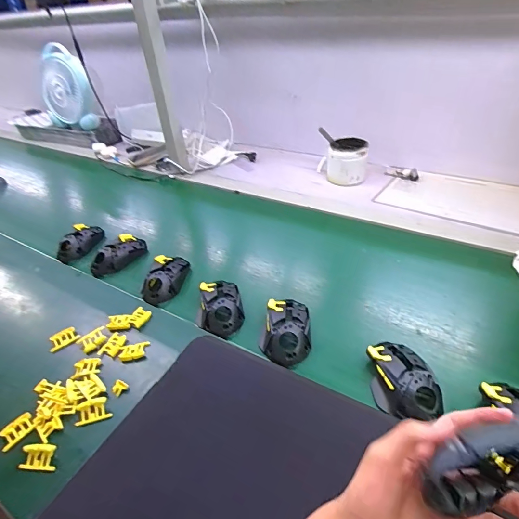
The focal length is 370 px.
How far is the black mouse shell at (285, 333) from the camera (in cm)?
53.8
